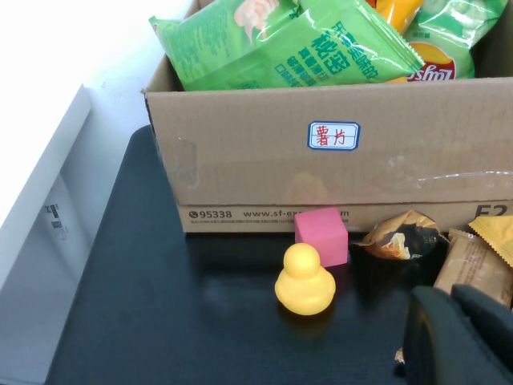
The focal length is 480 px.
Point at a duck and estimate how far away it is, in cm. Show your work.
Pixel: (304, 281)
Edge pixels: (297, 314), (317, 250)
Size in the image = √((317 - 297)² + (314 - 250)²) = 67 px
Real size ≈ 5.1 cm
Depth = focal length × real size / size in the image = 480 × 5.1 / 67 = 36.5 cm
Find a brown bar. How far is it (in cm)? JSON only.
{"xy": [473, 269], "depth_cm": 36.0}
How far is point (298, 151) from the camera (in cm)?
37.3
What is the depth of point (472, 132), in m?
0.352
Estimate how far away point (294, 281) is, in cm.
37.1
